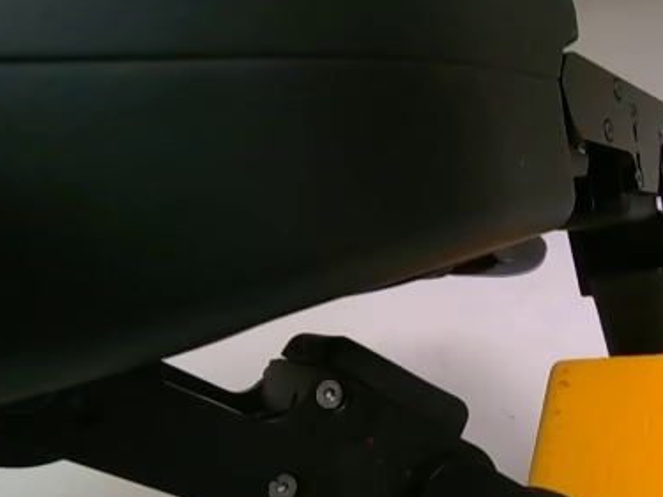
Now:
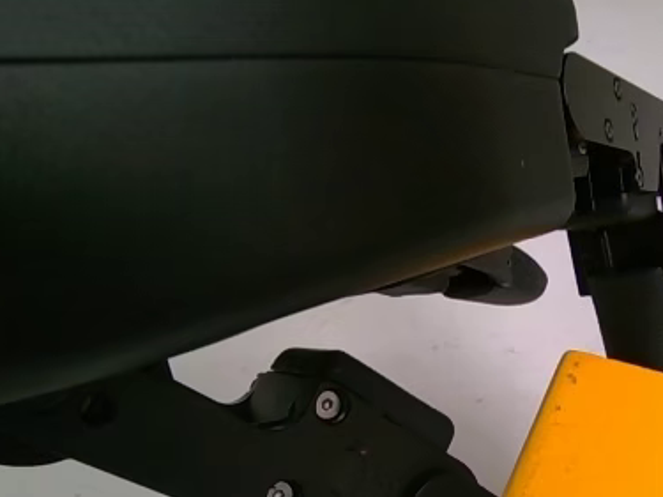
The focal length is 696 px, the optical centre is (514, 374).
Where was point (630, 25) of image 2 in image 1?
out of view
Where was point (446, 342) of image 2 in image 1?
out of view
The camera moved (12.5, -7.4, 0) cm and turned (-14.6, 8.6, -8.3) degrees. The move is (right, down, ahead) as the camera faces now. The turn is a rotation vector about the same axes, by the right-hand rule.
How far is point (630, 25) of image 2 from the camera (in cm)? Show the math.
Match in image 1: out of view, so can't triangulate
Depth ≈ 43.8 cm
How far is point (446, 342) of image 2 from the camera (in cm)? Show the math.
Match in image 1: out of view, so can't triangulate
Depth ≈ 30.6 cm
